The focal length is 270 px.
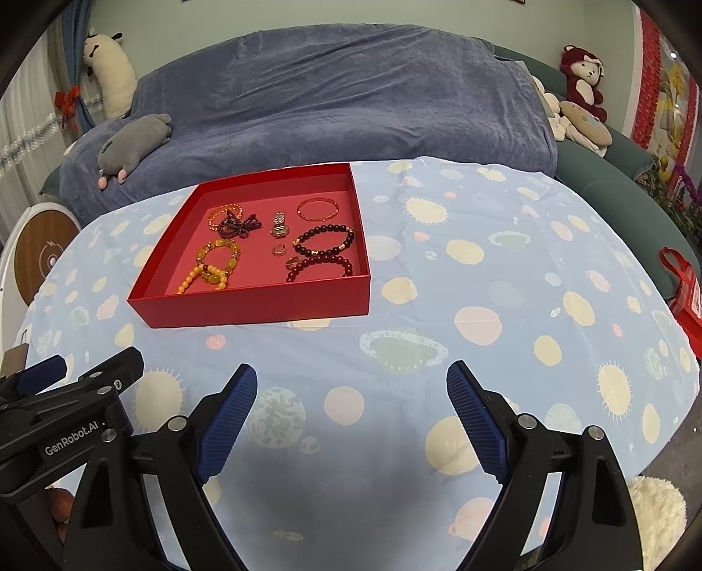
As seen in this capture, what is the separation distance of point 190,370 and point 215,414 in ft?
0.556

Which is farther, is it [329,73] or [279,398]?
[329,73]

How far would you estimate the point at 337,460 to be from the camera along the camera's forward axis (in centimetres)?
16.5

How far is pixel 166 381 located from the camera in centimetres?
20.0

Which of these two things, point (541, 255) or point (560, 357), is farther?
point (541, 255)

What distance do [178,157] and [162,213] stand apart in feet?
1.956

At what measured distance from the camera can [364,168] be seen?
0.456 meters

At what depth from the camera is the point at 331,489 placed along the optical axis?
0.494ft

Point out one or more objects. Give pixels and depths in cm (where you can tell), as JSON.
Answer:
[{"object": "thin orange bangle", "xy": [317, 210]}, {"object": "small gold watch", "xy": [279, 225], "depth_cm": 32.6}, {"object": "shallow red box", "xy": [259, 309], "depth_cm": 22.5}, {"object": "red bag", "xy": [684, 289]}]

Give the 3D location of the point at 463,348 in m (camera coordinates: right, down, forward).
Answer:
(0.096, 0.045, 0.219)

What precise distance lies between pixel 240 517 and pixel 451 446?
0.161 meters

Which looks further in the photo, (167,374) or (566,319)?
(566,319)

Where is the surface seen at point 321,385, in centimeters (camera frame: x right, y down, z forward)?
(-2.4, 7.0, 20.3)

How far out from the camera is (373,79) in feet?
3.040

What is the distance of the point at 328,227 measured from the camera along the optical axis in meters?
0.326

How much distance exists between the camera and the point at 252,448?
169 mm

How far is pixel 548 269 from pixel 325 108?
1.078 m

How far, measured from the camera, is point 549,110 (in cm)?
85.6
